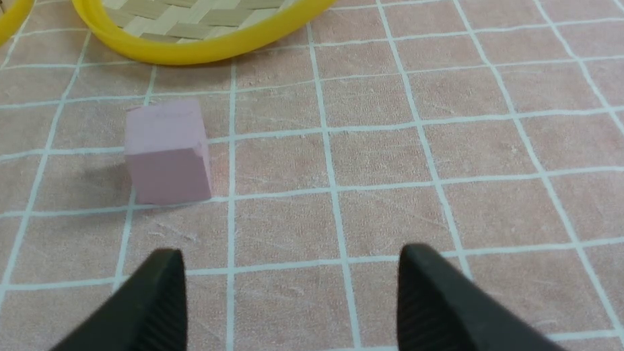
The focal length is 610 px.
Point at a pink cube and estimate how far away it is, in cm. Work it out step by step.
Position in the image: (166, 151)
Opposite edges: (160, 104), (173, 202)
Size in pixels = sqrt((173 - 160)**2 + (202 - 104)**2) = 99 px
Physical size ~ 4.7 cm
Depth = focal length * physical size / size in pixels = 610 * 4.7 / 99 = 29.0 cm
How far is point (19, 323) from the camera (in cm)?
24.9
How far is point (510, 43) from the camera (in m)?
0.363
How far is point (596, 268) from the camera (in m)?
0.247
